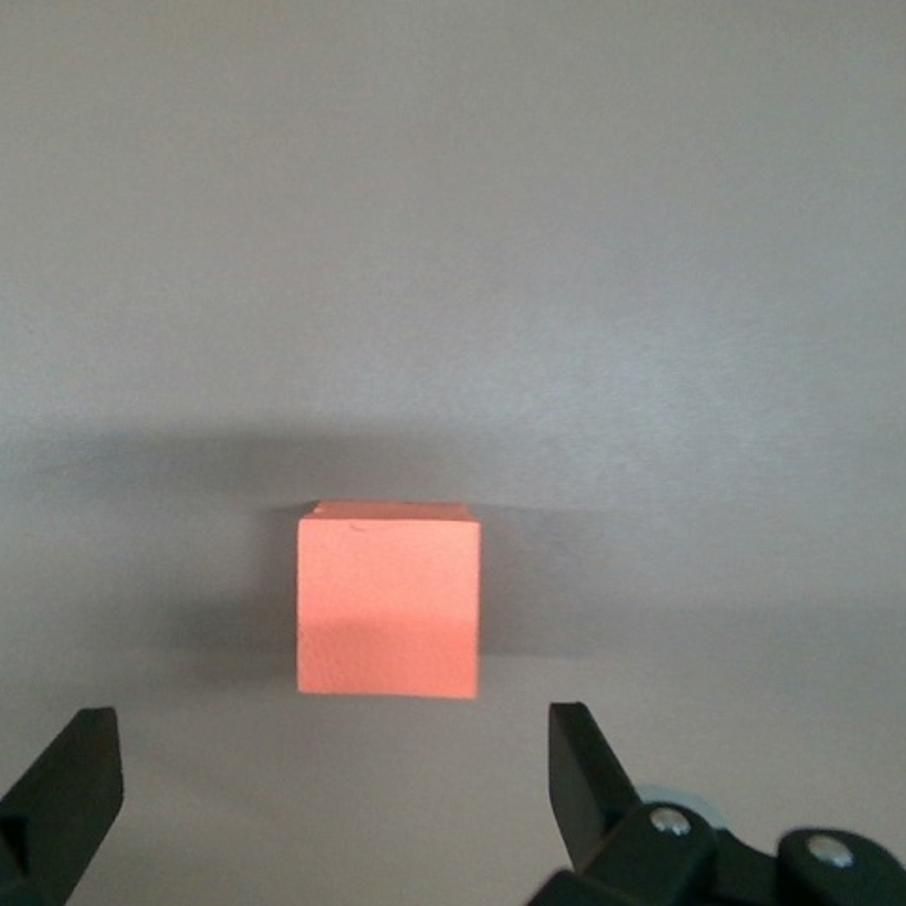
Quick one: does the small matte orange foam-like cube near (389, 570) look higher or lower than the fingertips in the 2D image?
Higher.
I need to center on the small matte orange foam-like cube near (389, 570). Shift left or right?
Right.
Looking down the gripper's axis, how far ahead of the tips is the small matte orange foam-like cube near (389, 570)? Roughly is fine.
8 cm.
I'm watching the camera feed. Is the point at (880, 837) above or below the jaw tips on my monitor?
Below.
